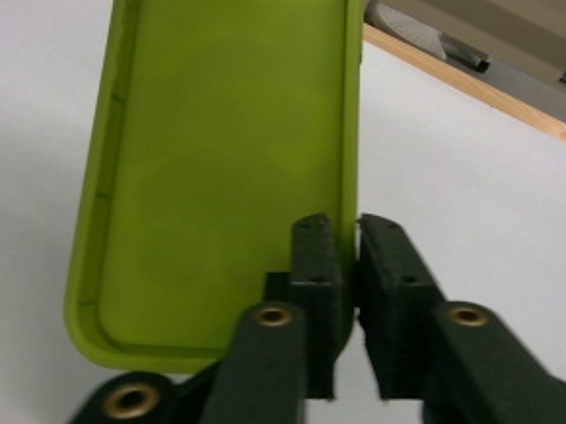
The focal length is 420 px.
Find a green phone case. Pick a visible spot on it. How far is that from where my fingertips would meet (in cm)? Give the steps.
Where the fingertips would meet: at (340, 248), depth ≈ 11.2 cm
Green phone case: at (222, 160), depth ≈ 11.0 cm
Ahead = object depth − fingertip depth = 11.0 − 11.2 = -0.2 cm
Right of the fingertips ≈ -3.1 cm
Down from the fingertips ≈ -2.3 cm
Straight-line distance = √(ahead² + right² + down²) = √((-0.2)² + (-3.1)² + (-2.3)²) = 3.9 cm
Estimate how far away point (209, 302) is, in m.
0.10
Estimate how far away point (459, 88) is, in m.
0.44
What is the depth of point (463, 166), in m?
0.31
